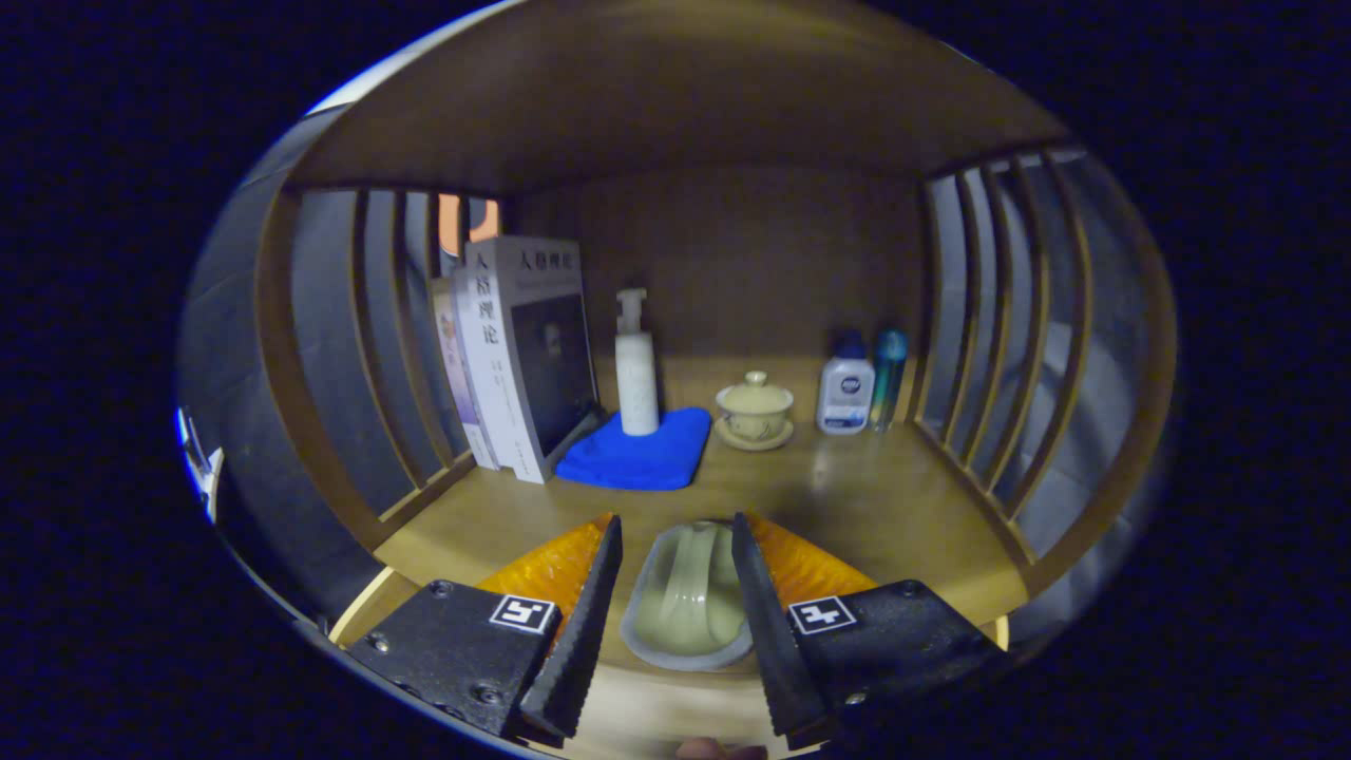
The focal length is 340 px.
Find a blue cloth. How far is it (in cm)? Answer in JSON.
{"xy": [612, 460], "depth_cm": 32.4}
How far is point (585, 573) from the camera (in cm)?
9.1
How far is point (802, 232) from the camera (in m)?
0.343
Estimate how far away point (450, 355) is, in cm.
28.6
